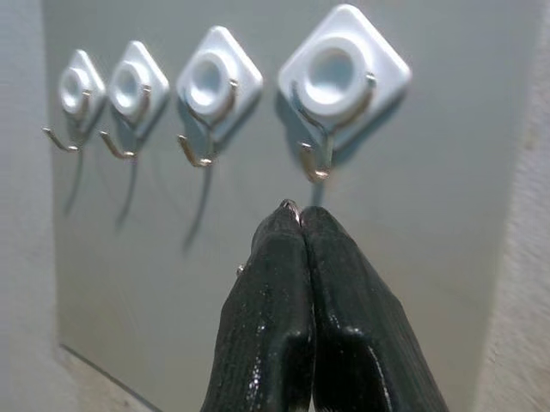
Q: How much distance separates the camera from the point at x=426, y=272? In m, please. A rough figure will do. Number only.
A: 0.13
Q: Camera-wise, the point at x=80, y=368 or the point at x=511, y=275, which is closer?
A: point at x=511, y=275
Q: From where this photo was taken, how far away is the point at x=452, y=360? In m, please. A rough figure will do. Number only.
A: 0.13
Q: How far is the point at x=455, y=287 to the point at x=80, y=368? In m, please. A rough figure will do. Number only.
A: 0.30
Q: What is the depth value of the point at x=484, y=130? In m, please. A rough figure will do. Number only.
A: 0.11
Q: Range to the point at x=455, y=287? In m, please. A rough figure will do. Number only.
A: 0.12
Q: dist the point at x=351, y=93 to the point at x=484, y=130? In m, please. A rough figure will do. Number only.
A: 0.05
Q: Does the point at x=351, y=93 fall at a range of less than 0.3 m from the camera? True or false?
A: True
